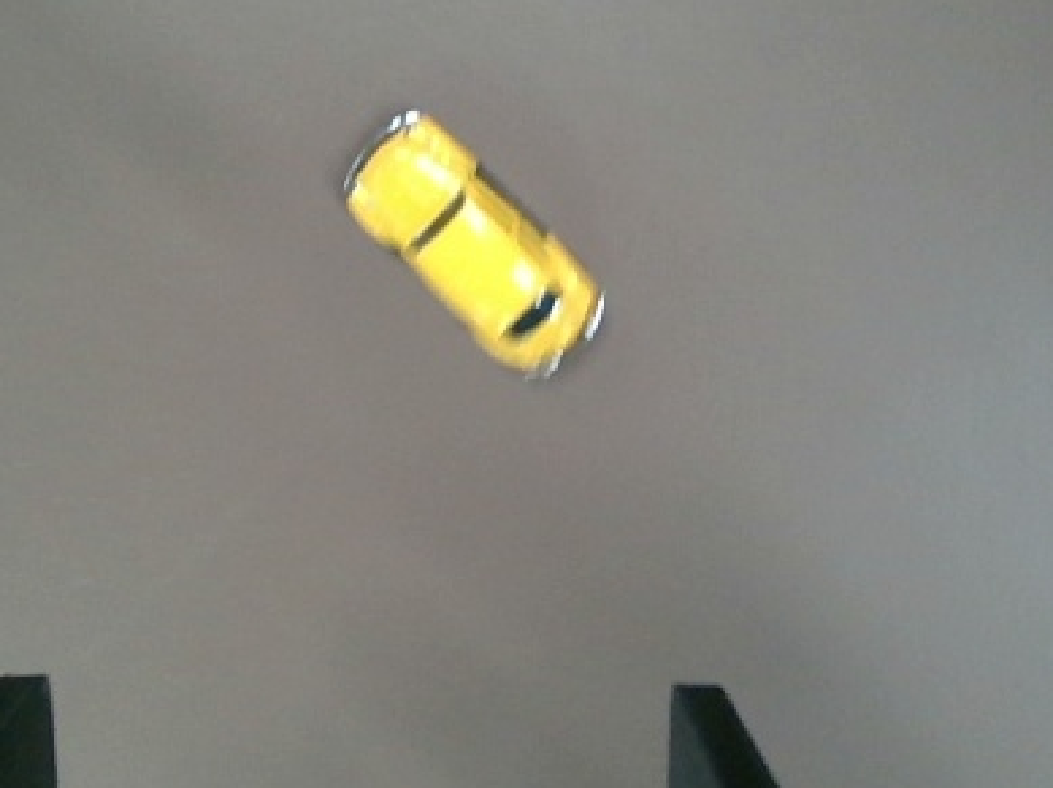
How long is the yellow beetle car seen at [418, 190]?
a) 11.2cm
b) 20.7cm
a

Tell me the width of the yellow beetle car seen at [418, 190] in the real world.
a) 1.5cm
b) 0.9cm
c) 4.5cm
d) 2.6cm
c

